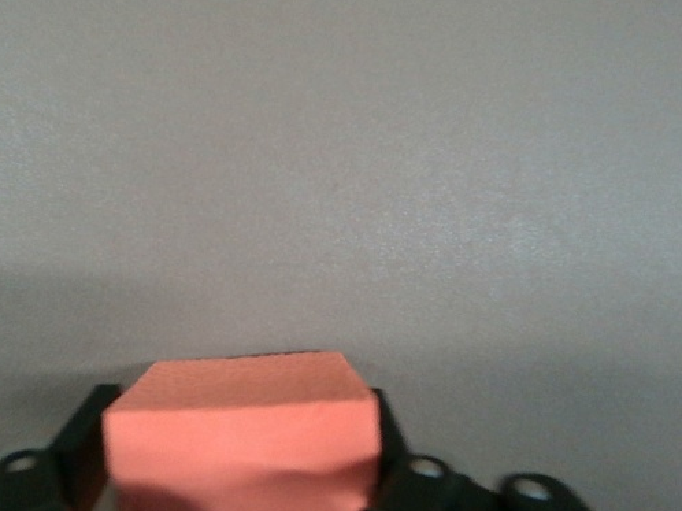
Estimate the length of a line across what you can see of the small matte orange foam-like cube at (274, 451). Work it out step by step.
True span: about 6.0 cm
Endpoints: (106, 451), (380, 451)
Span in pixels = 380 - 106 = 274 px
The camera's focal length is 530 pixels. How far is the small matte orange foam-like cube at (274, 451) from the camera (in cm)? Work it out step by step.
Depth = focal length * true span / span in pixels = 530 * 6.0 / 274 = 11.6 cm
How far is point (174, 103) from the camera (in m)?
0.17
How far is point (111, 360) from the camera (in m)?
0.17
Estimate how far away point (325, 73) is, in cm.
17.9
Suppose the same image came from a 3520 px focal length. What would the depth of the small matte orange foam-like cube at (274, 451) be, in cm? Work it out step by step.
Depth = focal length * true span / span in pixels = 3520 * 6.0 / 274 = 77.1 cm
